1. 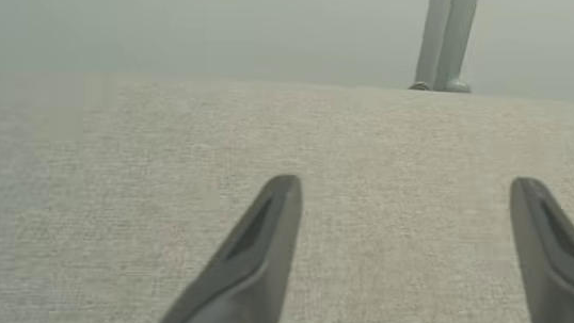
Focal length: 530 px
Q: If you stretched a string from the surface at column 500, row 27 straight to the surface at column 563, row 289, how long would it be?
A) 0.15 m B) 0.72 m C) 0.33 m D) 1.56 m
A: B) 0.72 m
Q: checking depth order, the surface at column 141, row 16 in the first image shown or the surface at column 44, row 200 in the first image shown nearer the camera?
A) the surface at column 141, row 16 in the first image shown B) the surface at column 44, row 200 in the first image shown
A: B) the surface at column 44, row 200 in the first image shown
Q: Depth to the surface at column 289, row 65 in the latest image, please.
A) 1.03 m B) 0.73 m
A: B) 0.73 m
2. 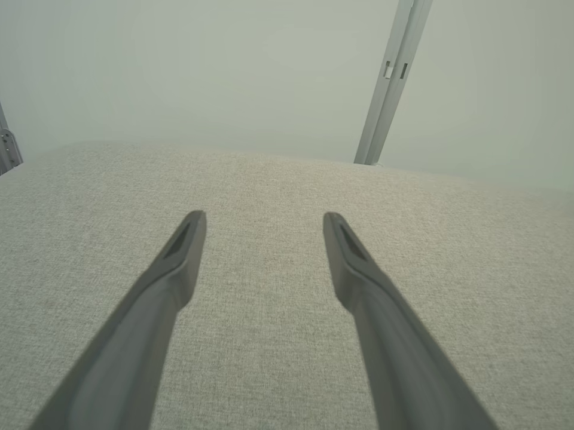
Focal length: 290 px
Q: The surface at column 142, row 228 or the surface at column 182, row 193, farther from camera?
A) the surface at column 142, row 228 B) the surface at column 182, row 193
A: B) the surface at column 182, row 193
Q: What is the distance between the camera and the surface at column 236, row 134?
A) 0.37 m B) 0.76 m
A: B) 0.76 m
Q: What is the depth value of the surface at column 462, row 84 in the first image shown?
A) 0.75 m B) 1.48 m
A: A) 0.75 m
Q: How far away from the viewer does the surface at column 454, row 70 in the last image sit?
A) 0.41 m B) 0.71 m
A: B) 0.71 m
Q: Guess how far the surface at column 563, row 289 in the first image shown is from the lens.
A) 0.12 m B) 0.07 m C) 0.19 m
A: B) 0.07 m
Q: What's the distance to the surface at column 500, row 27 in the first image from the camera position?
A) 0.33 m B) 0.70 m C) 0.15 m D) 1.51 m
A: B) 0.70 m
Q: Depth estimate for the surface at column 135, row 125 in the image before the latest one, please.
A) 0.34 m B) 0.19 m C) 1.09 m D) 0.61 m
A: A) 0.34 m
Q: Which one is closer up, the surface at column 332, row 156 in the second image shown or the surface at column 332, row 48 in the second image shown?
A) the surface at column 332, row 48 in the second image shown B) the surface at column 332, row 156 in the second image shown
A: A) the surface at column 332, row 48 in the second image shown
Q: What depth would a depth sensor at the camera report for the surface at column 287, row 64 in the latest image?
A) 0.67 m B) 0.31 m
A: A) 0.67 m
